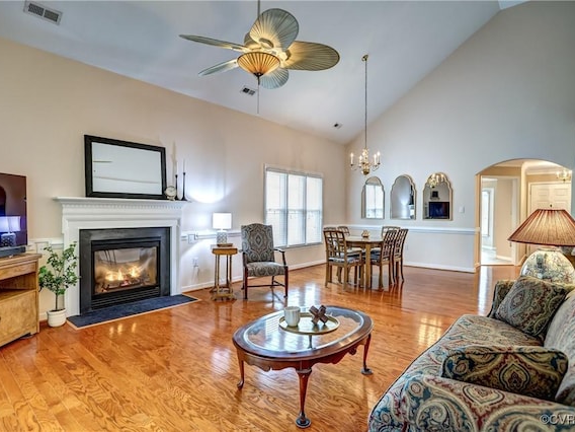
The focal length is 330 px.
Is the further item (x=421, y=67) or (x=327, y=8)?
(x=421, y=67)

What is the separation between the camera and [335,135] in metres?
8.23

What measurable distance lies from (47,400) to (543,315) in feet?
11.2

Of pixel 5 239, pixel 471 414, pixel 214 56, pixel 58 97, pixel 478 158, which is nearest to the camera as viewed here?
pixel 471 414

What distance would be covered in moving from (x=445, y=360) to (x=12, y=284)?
13.4ft

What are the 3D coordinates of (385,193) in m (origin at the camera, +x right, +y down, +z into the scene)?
(2.41, -0.56, 8.34)

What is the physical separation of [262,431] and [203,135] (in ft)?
14.8

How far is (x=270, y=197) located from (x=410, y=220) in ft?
11.6

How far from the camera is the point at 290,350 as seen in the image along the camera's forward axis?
7.01ft

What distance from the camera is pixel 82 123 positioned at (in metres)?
4.09

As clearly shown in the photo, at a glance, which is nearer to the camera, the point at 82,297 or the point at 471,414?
the point at 471,414

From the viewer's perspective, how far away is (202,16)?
157 inches

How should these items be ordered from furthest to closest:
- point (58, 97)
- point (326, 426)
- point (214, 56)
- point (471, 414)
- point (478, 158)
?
point (478, 158) → point (214, 56) → point (58, 97) → point (326, 426) → point (471, 414)

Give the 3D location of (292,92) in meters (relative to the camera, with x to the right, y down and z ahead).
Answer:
(0.08, -2.24, 6.09)

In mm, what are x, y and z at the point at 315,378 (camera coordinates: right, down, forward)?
(214, 1263, 2604)

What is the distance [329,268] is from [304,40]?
3.71 metres

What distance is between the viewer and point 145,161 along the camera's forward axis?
15.4 ft

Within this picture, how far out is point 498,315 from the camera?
104 inches

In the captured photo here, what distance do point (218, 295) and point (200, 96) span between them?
3137 mm

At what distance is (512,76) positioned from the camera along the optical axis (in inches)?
260

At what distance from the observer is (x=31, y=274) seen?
3415 mm

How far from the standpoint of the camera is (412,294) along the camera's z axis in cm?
529

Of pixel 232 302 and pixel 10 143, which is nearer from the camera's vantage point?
pixel 10 143
